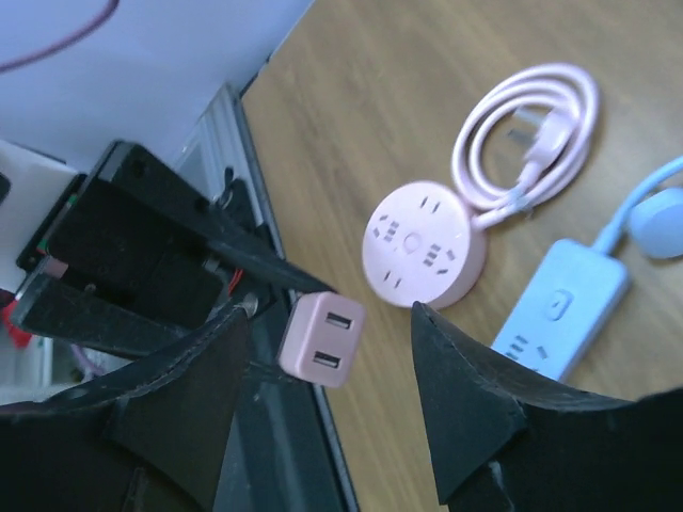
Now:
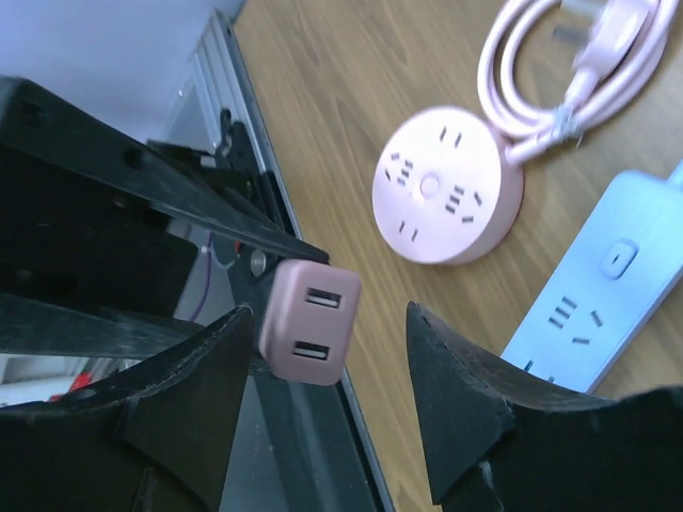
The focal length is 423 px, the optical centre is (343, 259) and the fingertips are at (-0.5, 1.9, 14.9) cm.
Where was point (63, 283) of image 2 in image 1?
[124, 298]
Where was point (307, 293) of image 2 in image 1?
[327, 316]
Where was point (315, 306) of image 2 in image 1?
[332, 326]
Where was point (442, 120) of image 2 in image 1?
[423, 191]
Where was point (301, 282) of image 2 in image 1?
[323, 307]
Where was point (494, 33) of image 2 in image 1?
[465, 129]
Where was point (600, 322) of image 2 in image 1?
[545, 355]
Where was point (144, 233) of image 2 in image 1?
[187, 265]
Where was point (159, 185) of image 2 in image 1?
[217, 227]
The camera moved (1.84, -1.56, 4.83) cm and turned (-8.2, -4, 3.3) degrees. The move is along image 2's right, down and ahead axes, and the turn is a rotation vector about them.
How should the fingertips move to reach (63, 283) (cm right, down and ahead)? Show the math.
In image 1: (124, 298)
Lens distortion: small
Without the rotation = (124, 298) rotated by (8.2, 4, -3.3) degrees = (162, 248)
Shift in x = 162 - 63 = 99 px
Pixels from centre = 162 - 343 = -181 px
Depth = (focal length · move right - pixels from centre · move ahead) / shift = (423 · 1.84 - (-181) · 4.83) / 99 = (778.32 - (-874.23)) / 99 = 1652.55 / 99 = 16.7 cm
Right of the camera ≈ -11.2 cm
Down from the camera ≈ 1.0 cm
From the fingertips = (right, down, depth) - fingertips = (-11.2, 1.0, 16.7) - (-0.5, 1.9, 14.9) = (-10.7, -0.9, 1.8) cm
If I closed now, would that point be between the fingertips? no
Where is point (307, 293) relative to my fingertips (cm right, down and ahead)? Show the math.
In image 1: (327, 316)
Lens distortion: small
Without the rotation = (327, 316) rotated by (8.2, 4, -3.3) degrees = (358, 255)
Shift in x = 358 - 307 = 51 px
Pixels from centre = 358 - 343 = 15 px
Depth = (focal length · move right - pixels from centre · move ahead) / shift = (423 · 1.84 - 15 · 4.83) / 51 = (778.32 - 72.45) / 51 = 705.87 / 51 = 13.8 cm
Right of the camera = (x - centre x) · depth / focal length = (307 - 343) · 13.8 / 423 = -1.2 cm
Down from the camera = (y - centre y) · depth / focal length = (293 - 259) · 13.8 / 423 = 1.1 cm
From the fingertips = (right, down, depth) - fingertips = (-1.2, 1.1, 13.8) - (-0.5, 1.9, 14.9) = (-0.7, -0.8, -1.1) cm
If I closed now, would that point be between the fingertips? maybe
